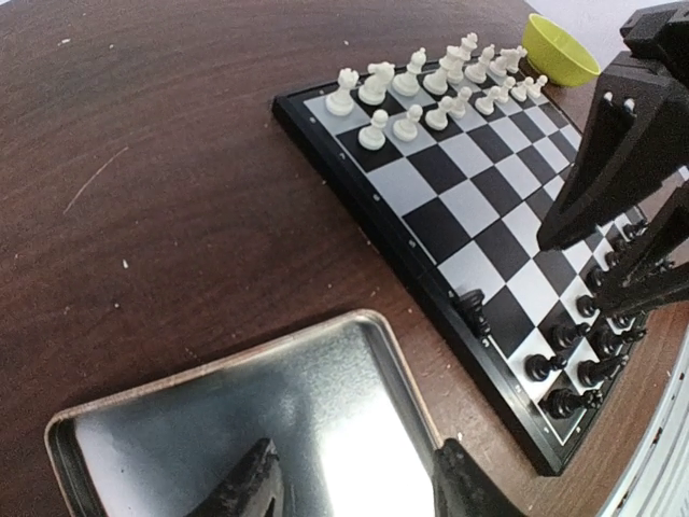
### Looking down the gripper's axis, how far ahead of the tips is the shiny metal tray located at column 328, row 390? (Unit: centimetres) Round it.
6cm forward.

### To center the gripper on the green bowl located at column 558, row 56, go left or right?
Right for the green bowl located at column 558, row 56.

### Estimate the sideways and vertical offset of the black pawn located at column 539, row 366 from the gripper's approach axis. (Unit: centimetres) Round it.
To line the gripper up with the black pawn located at column 539, row 366 in its own frame, it should move 10cm to the right and 3cm down.

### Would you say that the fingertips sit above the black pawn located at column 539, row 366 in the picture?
No.

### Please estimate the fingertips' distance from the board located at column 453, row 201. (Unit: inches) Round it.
roughly 6in

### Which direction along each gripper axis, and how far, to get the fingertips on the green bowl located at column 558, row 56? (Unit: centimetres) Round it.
Shift 23cm to the right, 17cm up and 33cm forward.

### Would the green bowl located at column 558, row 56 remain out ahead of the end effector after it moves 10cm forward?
Yes

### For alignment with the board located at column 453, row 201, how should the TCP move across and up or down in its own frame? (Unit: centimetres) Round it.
The sideways and vertical offset from the gripper's axis to the board located at column 453, row 201 is 6cm to the right and 4cm up.

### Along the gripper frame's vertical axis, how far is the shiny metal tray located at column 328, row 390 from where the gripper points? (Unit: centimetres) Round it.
Move 3cm down.

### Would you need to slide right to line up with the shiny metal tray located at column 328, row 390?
No

